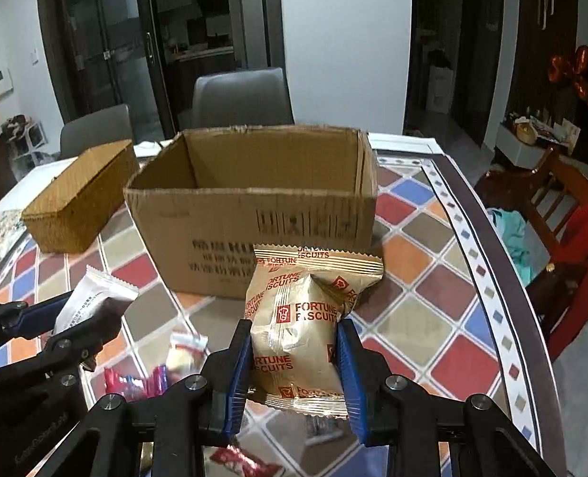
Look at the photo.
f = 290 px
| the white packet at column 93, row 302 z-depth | 13.6 cm. |
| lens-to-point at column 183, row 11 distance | 268.7 cm. |
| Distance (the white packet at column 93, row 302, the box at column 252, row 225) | 14.2 cm. |
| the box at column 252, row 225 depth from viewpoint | 24.4 cm. |
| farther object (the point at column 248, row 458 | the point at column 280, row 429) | The point at column 280, row 429. |
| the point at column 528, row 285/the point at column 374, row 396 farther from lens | The point at column 528, row 285. |
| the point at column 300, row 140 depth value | 33.6 cm. |
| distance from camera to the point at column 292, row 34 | 112.2 cm. |
